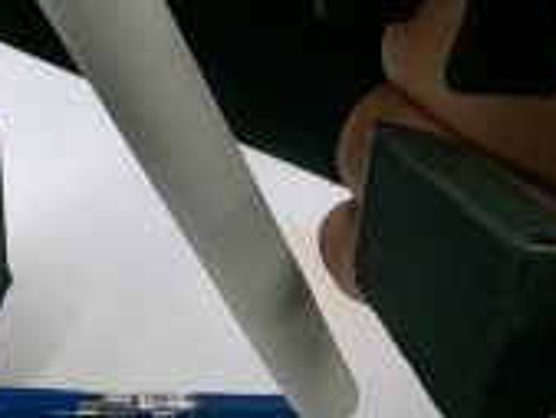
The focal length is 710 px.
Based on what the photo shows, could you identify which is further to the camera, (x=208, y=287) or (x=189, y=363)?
(x=208, y=287)

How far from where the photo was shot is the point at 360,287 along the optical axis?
0.113 metres

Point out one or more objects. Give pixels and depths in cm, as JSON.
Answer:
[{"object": "blue pen", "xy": [143, 409], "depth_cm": 23.0}]

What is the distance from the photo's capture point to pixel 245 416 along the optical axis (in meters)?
0.249

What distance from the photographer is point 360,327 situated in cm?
33.5

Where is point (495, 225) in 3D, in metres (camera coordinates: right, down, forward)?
(0.023, 0.002, 0.084)

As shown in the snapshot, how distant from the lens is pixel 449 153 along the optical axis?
102 millimetres

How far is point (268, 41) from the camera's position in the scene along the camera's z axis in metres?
0.790

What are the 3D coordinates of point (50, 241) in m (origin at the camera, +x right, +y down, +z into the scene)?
(-0.099, 0.014, 0.300)

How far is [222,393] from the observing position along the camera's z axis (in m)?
0.264

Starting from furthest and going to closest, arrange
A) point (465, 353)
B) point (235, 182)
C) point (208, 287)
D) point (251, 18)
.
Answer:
point (251, 18)
point (208, 287)
point (235, 182)
point (465, 353)

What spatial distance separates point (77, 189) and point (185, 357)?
0.384 ft

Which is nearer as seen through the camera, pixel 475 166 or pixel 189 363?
pixel 475 166

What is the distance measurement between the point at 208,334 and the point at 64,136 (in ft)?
0.521

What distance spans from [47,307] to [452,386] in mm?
207

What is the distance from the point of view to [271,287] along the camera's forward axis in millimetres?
115

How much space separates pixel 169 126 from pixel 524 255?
4.8cm

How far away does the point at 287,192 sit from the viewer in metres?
0.422
